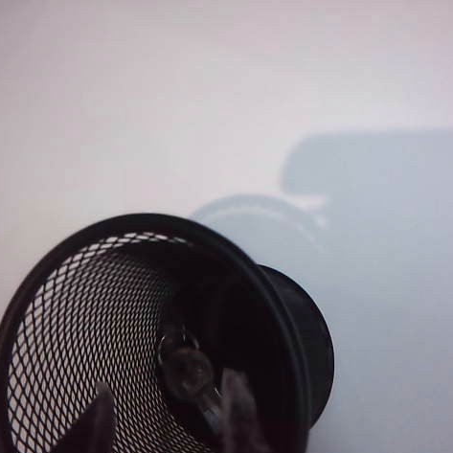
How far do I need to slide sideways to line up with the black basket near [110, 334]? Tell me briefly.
Close to 30 mm to the left.

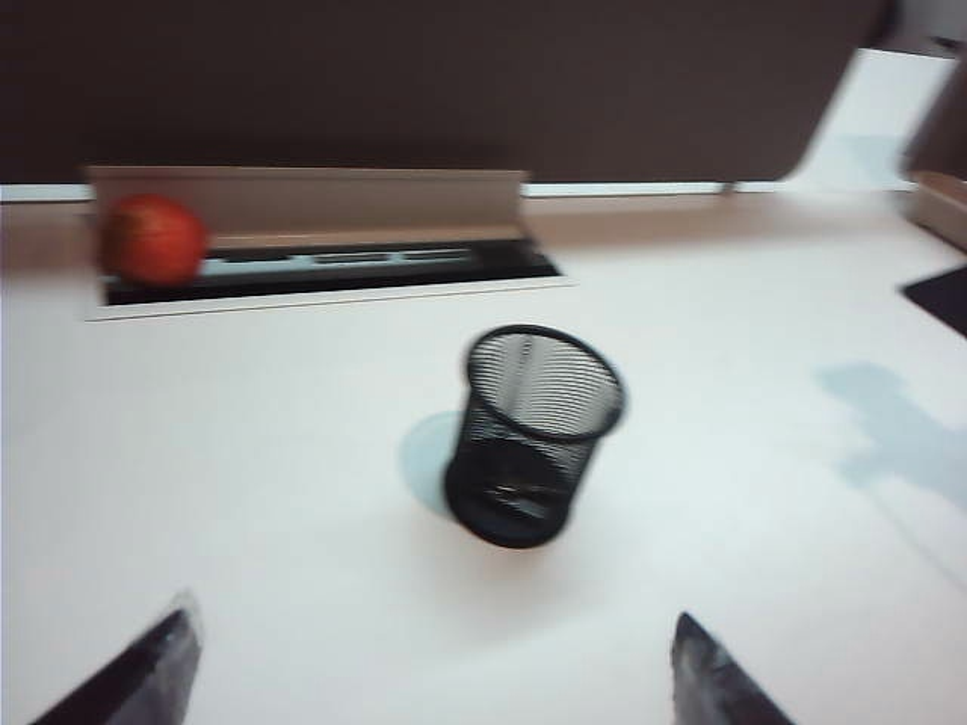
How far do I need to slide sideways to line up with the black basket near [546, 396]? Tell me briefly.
Close to 37 mm to the right.

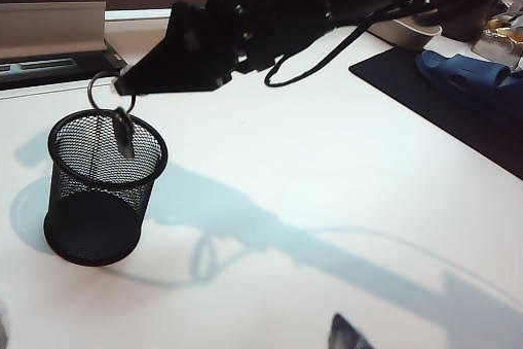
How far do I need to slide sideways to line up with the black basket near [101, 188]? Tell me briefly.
Close to 70 mm to the left.

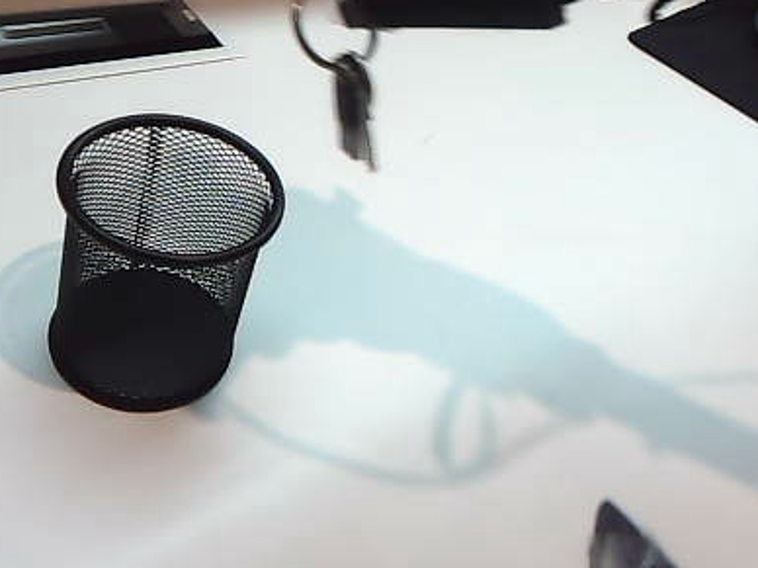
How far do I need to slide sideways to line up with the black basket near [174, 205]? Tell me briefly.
Close to 80 mm to the left.

